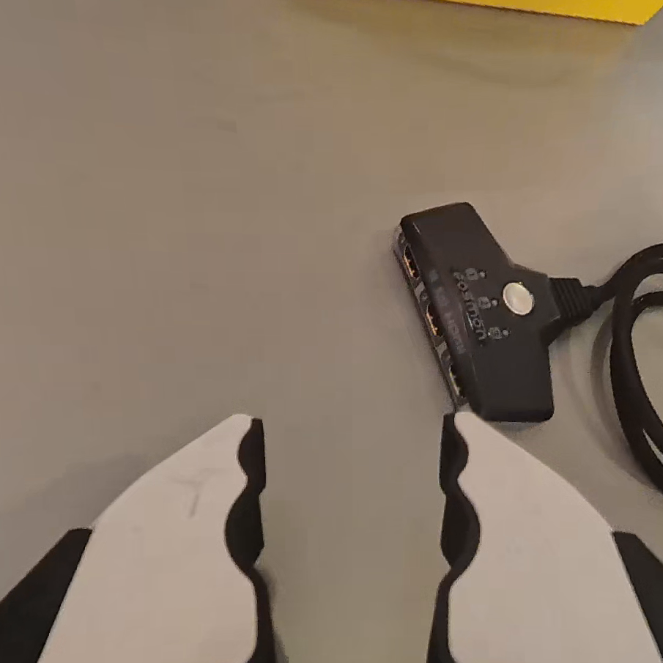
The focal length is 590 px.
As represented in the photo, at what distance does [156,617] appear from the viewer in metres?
0.071

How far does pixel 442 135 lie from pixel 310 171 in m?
0.082

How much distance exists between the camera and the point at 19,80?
0.237 metres

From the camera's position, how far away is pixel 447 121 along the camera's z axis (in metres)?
0.320

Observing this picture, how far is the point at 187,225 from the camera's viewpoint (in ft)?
0.764

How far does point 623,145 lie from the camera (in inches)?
14.74

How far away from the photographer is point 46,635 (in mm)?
69

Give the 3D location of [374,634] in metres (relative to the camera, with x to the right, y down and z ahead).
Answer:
(0.014, 0.100, 0.178)

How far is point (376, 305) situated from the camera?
247 mm

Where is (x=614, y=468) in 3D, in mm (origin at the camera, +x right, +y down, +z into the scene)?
(127, 62, 251)

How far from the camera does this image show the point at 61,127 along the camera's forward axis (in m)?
0.234

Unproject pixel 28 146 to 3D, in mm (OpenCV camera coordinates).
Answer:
(-102, -58, 225)

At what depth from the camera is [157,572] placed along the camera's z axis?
79 millimetres
